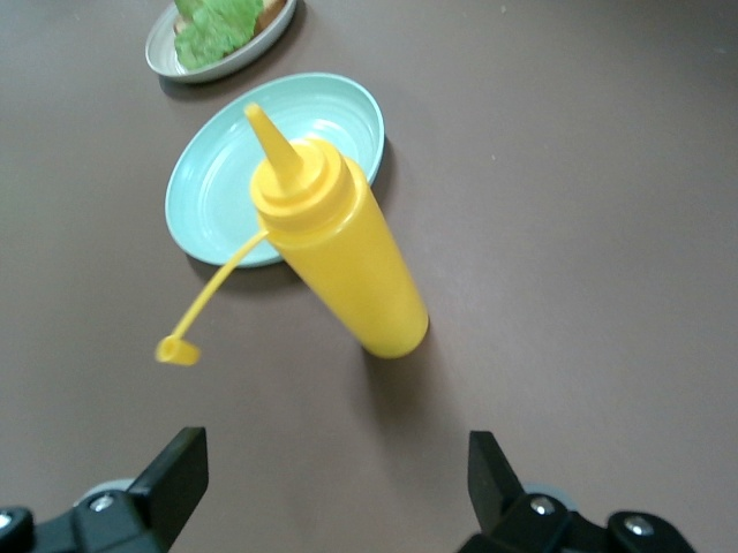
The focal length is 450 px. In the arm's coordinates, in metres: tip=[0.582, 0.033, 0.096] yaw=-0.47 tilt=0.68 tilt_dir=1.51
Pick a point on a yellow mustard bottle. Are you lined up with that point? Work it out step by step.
Yellow mustard bottle: at (321, 218)
Going straight down, the gripper lands at: (406, 466)
Gap right in the image ≈ 0.009 m (measured in the arm's xy plane; from this camera angle, the point appears left of the landing spot)
Gap up in the image ≈ 0.069 m
Image right, in the arm's axes = (cos(yaw), sin(yaw)) = (cos(-0.47), sin(-0.47)) = (0.892, -0.453)
Image up, in the arm's axes = (-sin(yaw), cos(yaw)) = (0.453, 0.892)
Move = gap right · image right + gap up · image up = 0.009 · (0.892, -0.453) + 0.069 · (0.453, 0.892) = (0.039, 0.057) m
New position = tip + move = (0.582, 0.033) + (0.039, 0.057) = (0.621, 0.090) m
Distance to move = √(0.039² + 0.057²) = 0.069 m
Lined up (within 0.02 m)? 0.069 ≥ 0.02, so no
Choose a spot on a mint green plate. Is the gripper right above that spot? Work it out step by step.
Mint green plate: at (209, 207)
Going straight down, the gripper lands at: (406, 466)
Gap right in the image ≈ -0.161 m
Gap up in the image ≈ 0.216 m
Image right, in the arm's axes = (cos(yaw), sin(yaw)) = (cos(-0.47), sin(-0.47)) = (0.892, -0.453)
Image up, in the arm's axes = (-sin(yaw), cos(yaw)) = (0.453, 0.892)
Move = gap right · image right + gap up · image up = -0.161 · (0.892, -0.453) + 0.216 · (0.453, 0.892) = (-0.046, 0.266) m
New position = tip + move = (0.582, 0.033) + (-0.046, 0.266) = (0.536, 0.299) m
Distance to move = √((-0.046)² + 0.266²) = 0.270 m
Lined up (within 0.02 m)? 0.270 ≥ 0.02, so no
